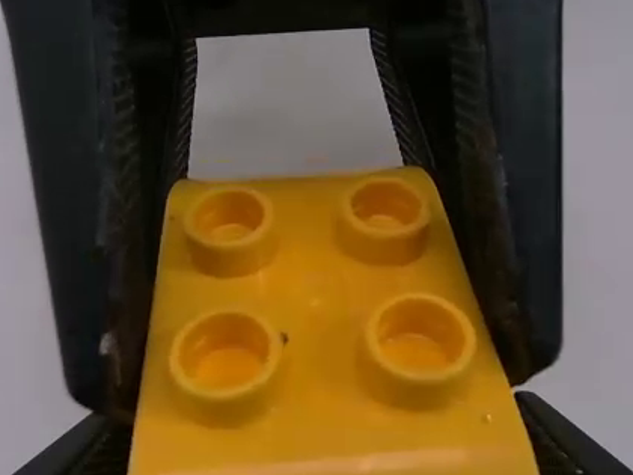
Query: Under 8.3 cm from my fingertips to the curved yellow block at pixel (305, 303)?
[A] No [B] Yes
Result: [B]
